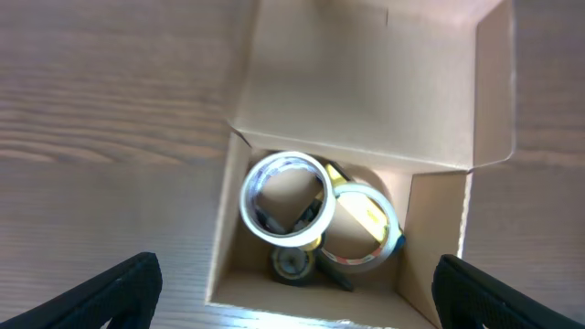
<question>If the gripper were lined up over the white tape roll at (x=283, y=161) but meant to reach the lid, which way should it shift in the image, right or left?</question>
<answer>Right.</answer>
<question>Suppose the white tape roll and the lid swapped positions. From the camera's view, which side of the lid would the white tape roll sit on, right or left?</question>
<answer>Right.</answer>
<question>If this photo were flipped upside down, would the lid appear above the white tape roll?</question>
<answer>No.</answer>
